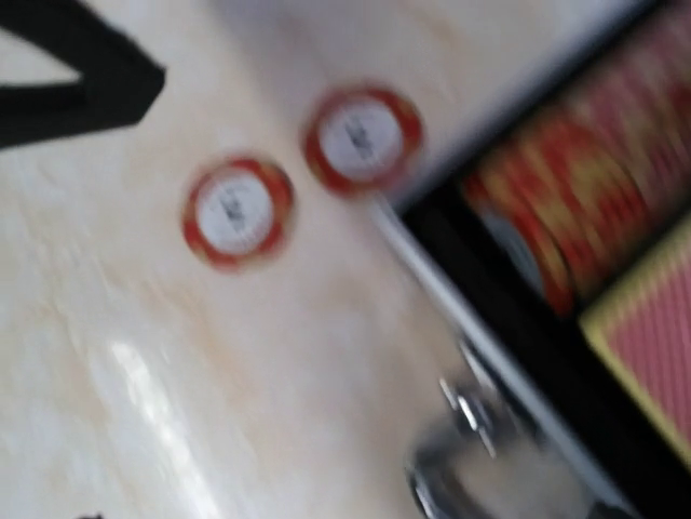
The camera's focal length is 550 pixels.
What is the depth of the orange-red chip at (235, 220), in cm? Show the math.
Physical size ≈ 4.0 cm
Edges: (222, 269), (252, 158)
Size in pixels = √((252 − 222)² + (269 − 158)²) = 115 px
Distance from the camera = focal length × physical size ÷ size in pixels = 550 × 4.0 ÷ 115 = 19.1 cm
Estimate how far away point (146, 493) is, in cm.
16.8
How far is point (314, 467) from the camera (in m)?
0.159
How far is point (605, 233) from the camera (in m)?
0.118
